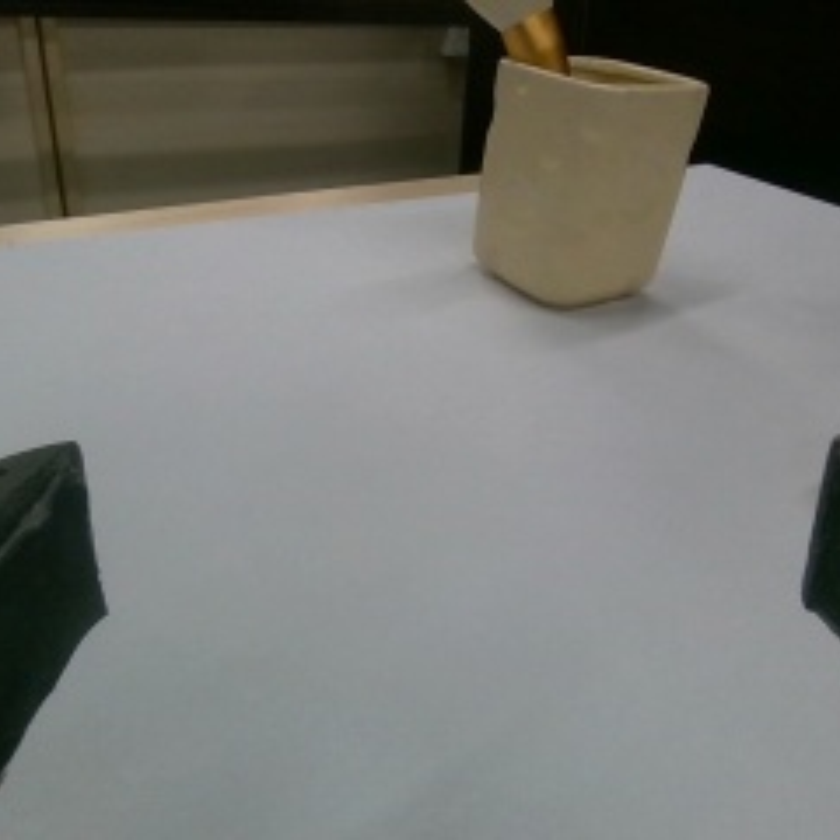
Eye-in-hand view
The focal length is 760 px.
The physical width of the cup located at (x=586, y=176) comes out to 9.5 centimetres.
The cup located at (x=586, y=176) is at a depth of 34.9 centimetres.
